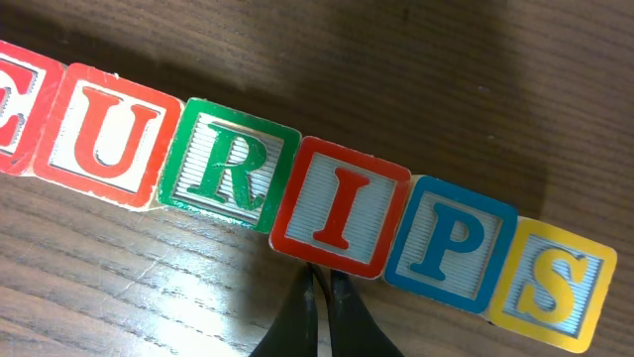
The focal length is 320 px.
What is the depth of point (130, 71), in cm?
10.7
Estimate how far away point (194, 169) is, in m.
0.08
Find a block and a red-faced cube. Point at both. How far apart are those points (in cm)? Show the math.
Block: at (342, 206), depth ≈ 8.1 cm
Red-faced cube: at (113, 122), depth ≈ 7.8 cm
Difference in the image plane ≈ 6.0 cm
Depth difference = 8.1 - 7.8 = 0.3 cm
Distance = √(difference in the image plane² + depth difference²) = √(6.0² + 0.3²) = 6.0 cm
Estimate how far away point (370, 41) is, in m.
0.11
